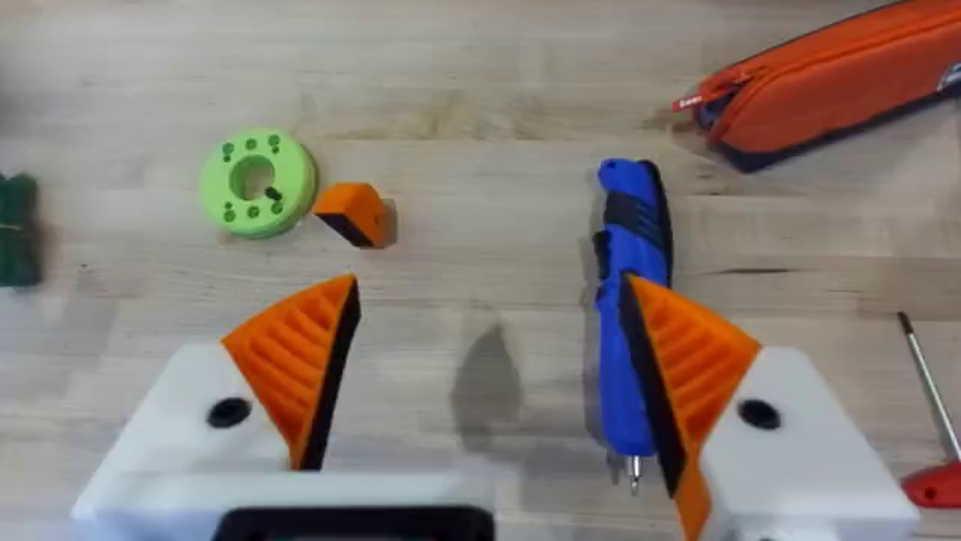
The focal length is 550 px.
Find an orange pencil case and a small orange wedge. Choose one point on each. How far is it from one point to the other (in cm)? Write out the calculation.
Orange pencil case: pixel (841, 83), depth ~ 34.7 cm
Small orange wedge: pixel (353, 214), depth ~ 36.2 cm
Offset across the image ~ 32.3 cm
Depth offset = 36.2 - 34.7 = 1.5 cm
Distance = sqrt(offset across the image**2 + depth offset**2) = sqrt(32.3**2 + 1.5**2) = 32.3 cm
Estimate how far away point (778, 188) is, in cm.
41.5
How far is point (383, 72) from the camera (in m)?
0.465
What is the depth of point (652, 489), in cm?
37.7
